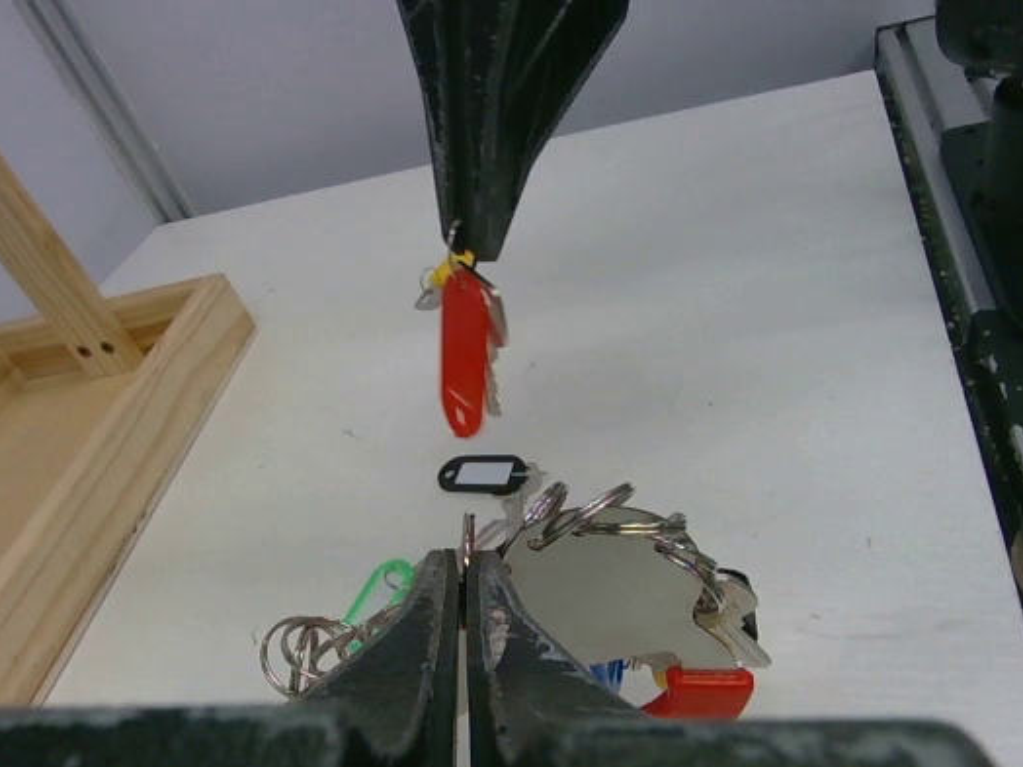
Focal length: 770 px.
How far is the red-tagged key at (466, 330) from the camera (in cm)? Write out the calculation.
Physical size ~ 4.6 cm
Edge pixels: (466, 268), (466, 436)
Size in the image = 436 - 268 = 168 px
Depth = focal length * physical size / size in the image = 770 * 4.6 / 168 = 21.1 cm
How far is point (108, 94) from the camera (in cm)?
77.6
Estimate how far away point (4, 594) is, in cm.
35.3
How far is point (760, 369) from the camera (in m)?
0.374
